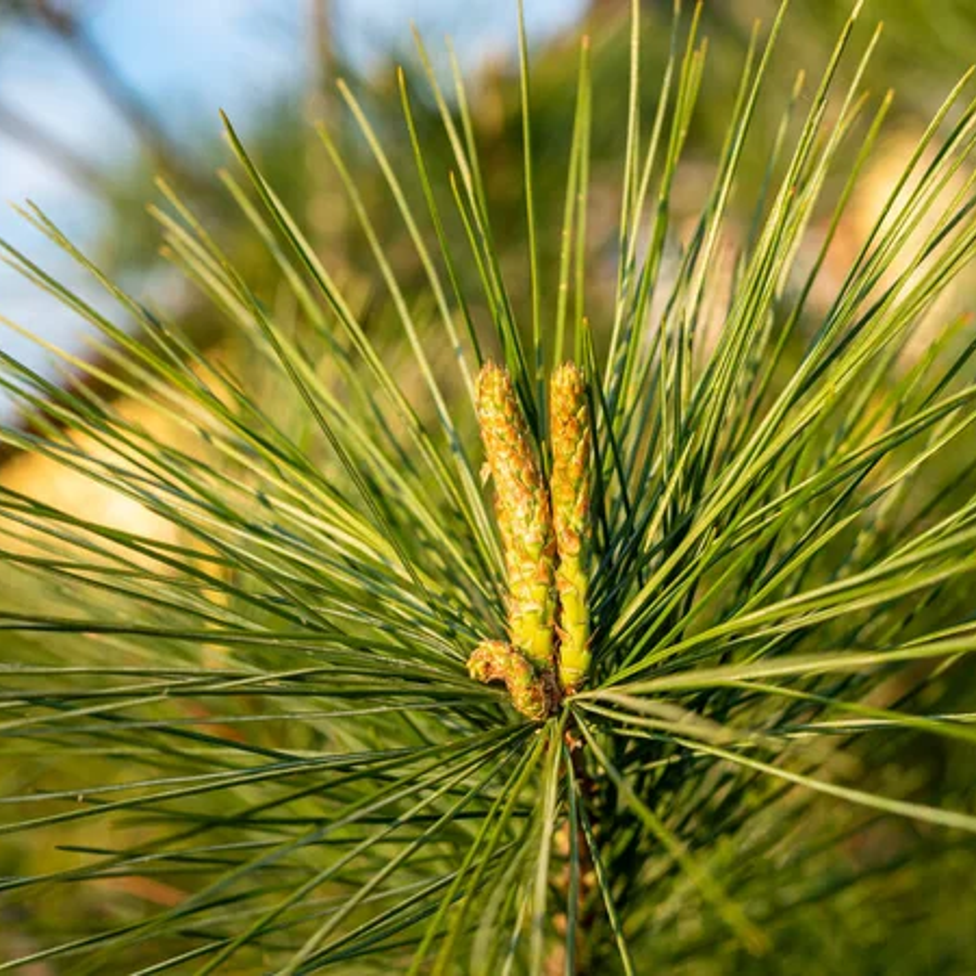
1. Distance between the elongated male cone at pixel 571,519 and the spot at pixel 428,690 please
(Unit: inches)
Approximately 1.4 in.
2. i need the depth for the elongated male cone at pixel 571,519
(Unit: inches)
Approximately 10.0 in.
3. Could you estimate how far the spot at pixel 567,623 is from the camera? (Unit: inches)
Approximately 10.0 in.
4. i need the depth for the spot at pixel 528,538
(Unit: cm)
Approximately 25.3 cm.
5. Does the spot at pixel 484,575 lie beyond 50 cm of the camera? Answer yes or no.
No.
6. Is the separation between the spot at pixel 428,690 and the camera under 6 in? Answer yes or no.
No.
